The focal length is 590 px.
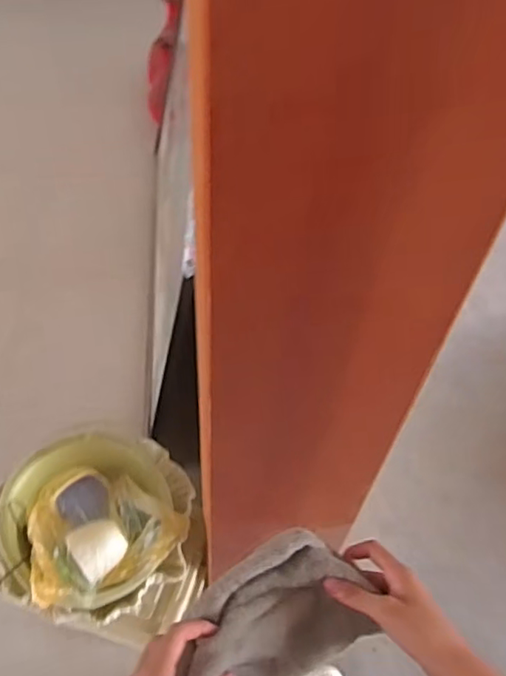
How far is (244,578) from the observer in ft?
1.65

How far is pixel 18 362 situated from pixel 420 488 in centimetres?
127.2

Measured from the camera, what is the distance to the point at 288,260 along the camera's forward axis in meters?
0.59

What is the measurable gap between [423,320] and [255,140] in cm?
29.0

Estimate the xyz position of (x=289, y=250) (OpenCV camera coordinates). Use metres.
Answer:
(0.034, -0.083, 0.581)

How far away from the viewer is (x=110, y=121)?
2095mm

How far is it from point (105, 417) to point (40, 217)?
28.15 inches

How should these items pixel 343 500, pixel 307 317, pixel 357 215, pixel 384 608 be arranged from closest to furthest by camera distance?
pixel 384 608, pixel 357 215, pixel 307 317, pixel 343 500

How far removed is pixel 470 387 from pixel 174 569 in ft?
3.73

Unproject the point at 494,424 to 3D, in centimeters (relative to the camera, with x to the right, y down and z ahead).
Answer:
(74.6, 27.3, 185.1)

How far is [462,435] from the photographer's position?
1792 mm

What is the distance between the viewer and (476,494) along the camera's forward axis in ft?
5.58

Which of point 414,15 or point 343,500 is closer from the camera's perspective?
point 414,15

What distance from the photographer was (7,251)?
74.89 inches

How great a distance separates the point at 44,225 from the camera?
76.51 inches

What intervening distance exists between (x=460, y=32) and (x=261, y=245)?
0.733ft

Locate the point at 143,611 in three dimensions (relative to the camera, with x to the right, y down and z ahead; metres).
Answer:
(-0.222, 0.556, 1.135)

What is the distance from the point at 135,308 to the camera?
1.93m

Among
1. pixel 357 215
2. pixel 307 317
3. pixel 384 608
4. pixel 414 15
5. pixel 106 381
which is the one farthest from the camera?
pixel 106 381

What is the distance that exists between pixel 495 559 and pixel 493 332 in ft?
2.64

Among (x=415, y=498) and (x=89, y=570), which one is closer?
(x=89, y=570)

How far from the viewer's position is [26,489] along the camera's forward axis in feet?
3.68

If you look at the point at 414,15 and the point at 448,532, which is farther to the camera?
the point at 448,532
